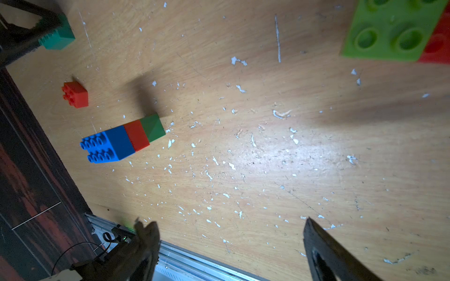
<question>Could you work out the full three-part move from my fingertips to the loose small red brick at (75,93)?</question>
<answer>left 269 millimetres, then up 32 millimetres, then forward 214 millimetres</answer>
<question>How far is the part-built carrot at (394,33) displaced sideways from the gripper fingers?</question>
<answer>right 77 millimetres</answer>
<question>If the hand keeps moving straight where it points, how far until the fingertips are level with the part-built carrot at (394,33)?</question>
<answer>24 millimetres</answer>
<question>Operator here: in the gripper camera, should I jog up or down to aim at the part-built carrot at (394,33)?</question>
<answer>up</answer>
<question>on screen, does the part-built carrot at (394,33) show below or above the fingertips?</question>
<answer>above</answer>
